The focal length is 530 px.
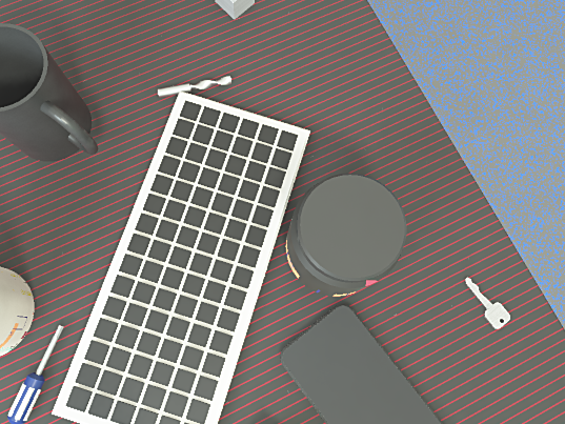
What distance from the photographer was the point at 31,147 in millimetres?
459

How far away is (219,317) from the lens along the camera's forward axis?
0.45 meters

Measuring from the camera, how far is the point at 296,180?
50.2 cm

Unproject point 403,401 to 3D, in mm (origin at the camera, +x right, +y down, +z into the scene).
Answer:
(102, 159, 452)

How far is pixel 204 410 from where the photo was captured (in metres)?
0.43

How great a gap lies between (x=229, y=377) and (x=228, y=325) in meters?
0.04

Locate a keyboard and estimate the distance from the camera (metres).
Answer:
(184, 279), 0.461 metres

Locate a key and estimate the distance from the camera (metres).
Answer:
[491,309], 0.479 metres

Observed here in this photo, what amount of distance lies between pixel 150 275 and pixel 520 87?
106.4cm

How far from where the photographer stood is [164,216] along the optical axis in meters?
0.47

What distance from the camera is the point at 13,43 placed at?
1.398 feet

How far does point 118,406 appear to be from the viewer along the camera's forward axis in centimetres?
43.2

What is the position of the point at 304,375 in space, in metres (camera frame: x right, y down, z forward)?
(0.019, 0.138, 0.453)

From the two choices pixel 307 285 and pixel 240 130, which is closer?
pixel 307 285

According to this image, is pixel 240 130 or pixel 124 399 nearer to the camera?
pixel 124 399

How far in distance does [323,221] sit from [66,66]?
31.1 centimetres

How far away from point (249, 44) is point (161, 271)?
243mm

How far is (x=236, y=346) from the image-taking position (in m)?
0.45
